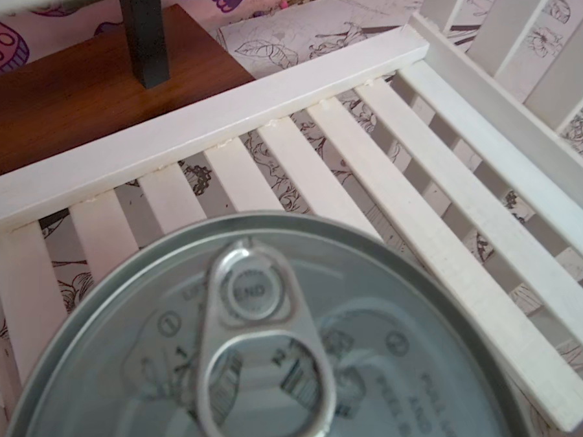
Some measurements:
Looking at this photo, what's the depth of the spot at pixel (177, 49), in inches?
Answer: around 15.6 in
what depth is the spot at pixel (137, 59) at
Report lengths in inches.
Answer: around 13.9 in
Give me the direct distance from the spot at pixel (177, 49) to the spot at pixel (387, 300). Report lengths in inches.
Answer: around 15.0 in
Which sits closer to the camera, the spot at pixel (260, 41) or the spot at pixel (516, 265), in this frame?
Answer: the spot at pixel (516, 265)
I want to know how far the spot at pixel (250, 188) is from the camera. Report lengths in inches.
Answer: around 7.6 in
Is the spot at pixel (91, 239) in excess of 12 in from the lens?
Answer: no
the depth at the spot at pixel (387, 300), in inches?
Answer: around 3.0 in
